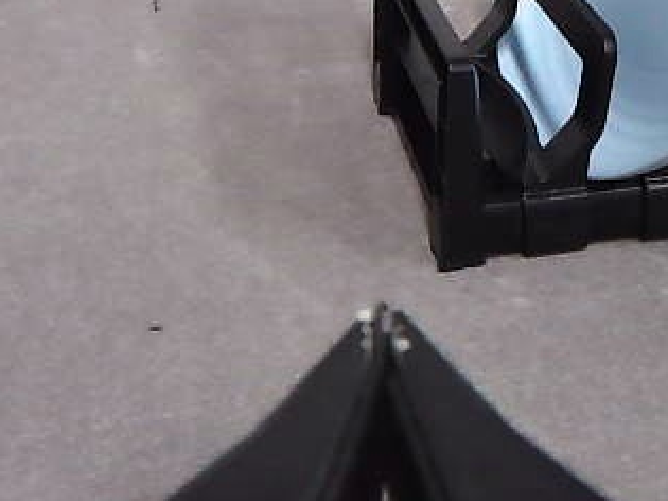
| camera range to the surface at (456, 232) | 12.7 in. |
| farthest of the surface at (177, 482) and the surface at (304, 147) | The surface at (304, 147). |
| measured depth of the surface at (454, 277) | 12.8 in. |
